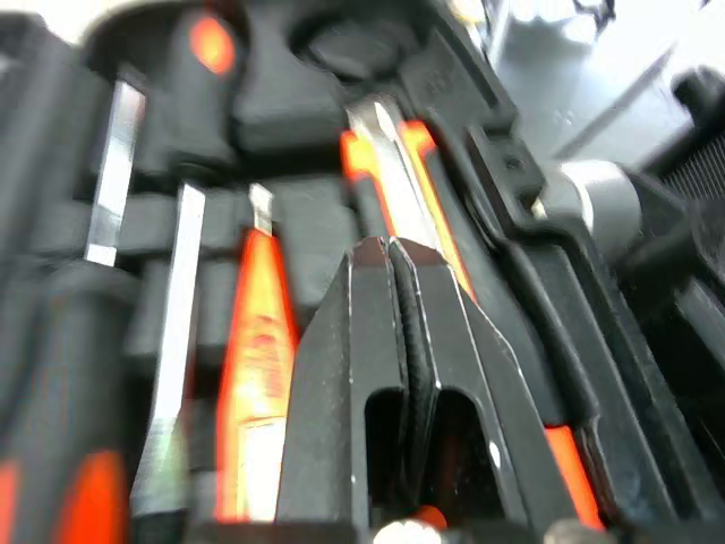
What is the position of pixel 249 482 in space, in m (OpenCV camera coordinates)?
(-0.020, 0.037, 0.078)

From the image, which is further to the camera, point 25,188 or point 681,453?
point 25,188

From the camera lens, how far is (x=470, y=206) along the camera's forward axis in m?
0.121

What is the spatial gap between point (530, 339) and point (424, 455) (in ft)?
0.162

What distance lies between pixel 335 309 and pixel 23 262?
89 millimetres

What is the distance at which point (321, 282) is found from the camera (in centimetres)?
10.6

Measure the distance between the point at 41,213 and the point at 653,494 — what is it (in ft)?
0.517

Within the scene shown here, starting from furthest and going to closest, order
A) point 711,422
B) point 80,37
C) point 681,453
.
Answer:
point 80,37, point 711,422, point 681,453

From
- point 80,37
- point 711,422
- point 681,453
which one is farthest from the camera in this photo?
point 80,37

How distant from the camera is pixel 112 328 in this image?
10.2 centimetres

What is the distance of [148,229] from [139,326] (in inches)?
1.08

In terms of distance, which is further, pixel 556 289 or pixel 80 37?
pixel 80 37

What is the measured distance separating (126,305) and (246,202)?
4.0 centimetres

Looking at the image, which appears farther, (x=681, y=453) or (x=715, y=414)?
(x=715, y=414)

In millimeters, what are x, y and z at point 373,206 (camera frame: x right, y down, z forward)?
(3, -17, 115)

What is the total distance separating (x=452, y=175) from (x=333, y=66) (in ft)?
0.225

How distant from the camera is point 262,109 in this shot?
0.448 feet

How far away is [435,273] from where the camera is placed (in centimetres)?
7.5

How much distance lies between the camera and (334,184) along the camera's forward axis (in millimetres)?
125

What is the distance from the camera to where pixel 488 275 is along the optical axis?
110mm

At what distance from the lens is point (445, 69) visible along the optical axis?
159mm

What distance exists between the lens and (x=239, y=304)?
105mm

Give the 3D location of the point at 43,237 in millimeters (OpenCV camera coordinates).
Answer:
(-83, -9, 115)
